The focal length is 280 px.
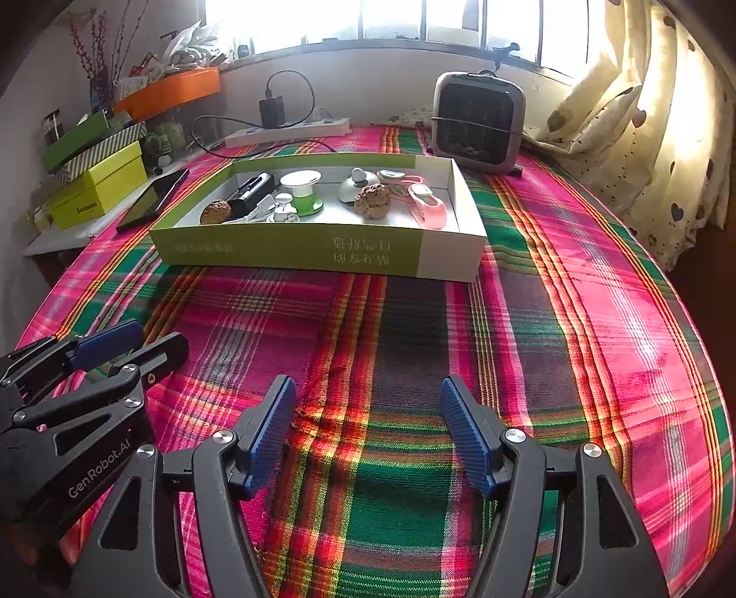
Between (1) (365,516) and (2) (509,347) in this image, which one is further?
(2) (509,347)

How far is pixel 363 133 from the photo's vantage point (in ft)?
1.526

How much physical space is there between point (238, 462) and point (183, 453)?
19 millimetres

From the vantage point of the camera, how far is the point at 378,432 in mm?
110

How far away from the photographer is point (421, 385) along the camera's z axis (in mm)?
125

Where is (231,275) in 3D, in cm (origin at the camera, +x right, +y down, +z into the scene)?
(-9.3, -2.3, 18.2)

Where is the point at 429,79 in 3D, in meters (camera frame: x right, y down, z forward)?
(0.141, -0.502, 0.457)

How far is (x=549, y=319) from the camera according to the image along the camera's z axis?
0.149 meters

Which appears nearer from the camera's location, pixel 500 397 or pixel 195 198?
pixel 500 397

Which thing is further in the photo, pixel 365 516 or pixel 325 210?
pixel 325 210

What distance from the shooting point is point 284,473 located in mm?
98

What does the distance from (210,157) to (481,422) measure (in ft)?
1.970

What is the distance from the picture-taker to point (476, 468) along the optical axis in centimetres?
7.1

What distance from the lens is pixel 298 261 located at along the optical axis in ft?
0.568

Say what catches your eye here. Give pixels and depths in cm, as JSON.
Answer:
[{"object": "plaid cloth", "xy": [414, 345], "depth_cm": 14.1}]

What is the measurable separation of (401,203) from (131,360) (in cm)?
23.3

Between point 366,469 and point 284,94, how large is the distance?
2.427ft

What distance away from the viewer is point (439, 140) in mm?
310
